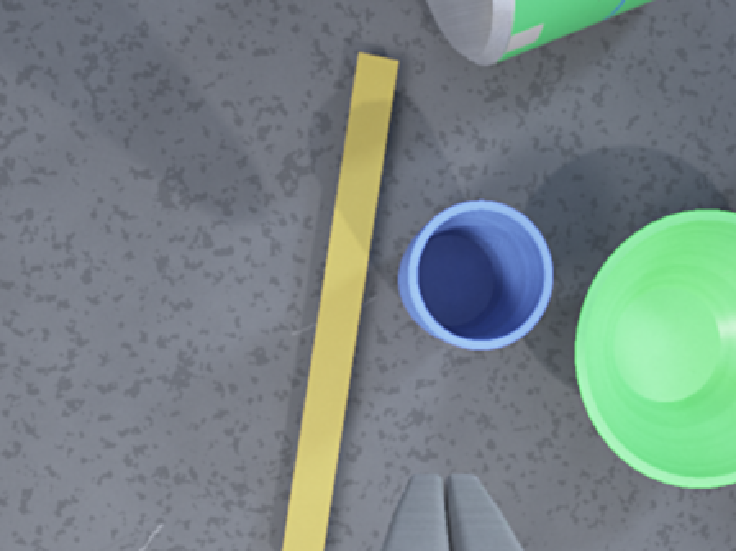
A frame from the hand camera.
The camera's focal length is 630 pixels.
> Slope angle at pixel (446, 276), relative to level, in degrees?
0°.
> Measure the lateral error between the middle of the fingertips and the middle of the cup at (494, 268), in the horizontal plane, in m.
0.060m.
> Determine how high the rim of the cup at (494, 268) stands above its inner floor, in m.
0.045m.
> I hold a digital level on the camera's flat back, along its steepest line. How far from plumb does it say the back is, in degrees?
85°.
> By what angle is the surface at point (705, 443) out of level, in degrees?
47°.
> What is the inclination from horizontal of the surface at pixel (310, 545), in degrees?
0°.
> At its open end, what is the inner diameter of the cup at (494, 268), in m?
0.041m.
